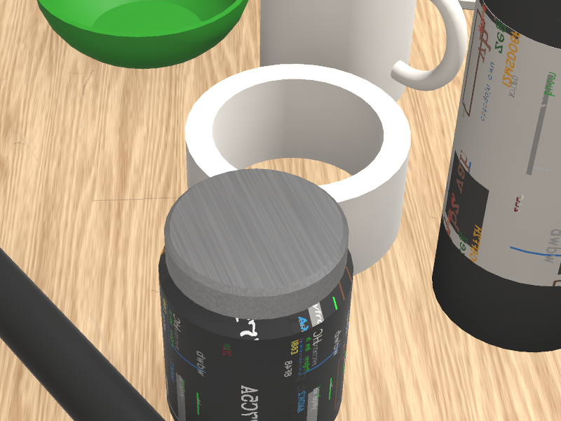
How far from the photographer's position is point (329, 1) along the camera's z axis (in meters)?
0.552

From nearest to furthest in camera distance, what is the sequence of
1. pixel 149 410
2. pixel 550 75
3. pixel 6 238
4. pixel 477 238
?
pixel 550 75, pixel 149 410, pixel 477 238, pixel 6 238

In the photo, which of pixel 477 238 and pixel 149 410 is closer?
pixel 149 410

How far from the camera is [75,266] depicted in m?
0.519

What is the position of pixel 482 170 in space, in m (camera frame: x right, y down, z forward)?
(0.076, -0.015, 0.441)

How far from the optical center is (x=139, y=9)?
0.664 meters

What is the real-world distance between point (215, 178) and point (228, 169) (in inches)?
3.00

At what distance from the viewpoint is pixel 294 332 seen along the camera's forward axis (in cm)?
39.3

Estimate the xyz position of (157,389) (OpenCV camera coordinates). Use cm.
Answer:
(-4.9, 7.2, 46.9)

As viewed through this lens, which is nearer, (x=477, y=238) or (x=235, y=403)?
(x=235, y=403)

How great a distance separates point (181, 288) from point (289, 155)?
192 mm

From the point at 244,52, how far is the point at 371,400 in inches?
9.67

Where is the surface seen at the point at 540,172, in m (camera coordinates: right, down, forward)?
(0.094, -0.014, 0.424)

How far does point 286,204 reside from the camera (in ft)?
1.347

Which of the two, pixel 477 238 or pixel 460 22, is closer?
pixel 477 238

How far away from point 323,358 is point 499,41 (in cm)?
12.6

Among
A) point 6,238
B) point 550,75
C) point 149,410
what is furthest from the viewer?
point 6,238

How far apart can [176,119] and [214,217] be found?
0.201 m

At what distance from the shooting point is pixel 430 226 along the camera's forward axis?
1.782 feet

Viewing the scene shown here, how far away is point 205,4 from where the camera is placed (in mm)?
660

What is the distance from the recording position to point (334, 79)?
54.5 cm

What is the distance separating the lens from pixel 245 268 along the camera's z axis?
1.269 ft

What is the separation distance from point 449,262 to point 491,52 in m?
0.108
